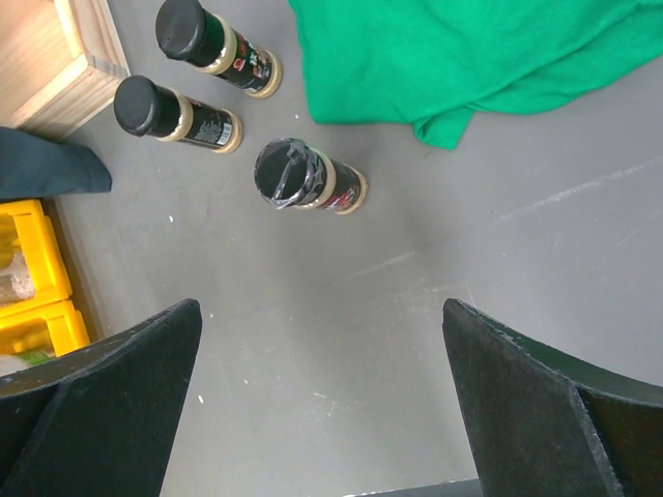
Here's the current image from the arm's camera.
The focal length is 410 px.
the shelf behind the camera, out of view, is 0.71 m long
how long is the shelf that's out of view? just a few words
0.71 m

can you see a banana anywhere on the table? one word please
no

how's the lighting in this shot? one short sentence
the lighting is fairly even and bright enough to see things clearly.

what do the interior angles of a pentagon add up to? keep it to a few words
540 degrees

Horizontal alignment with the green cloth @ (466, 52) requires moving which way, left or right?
right

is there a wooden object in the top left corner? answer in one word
yes

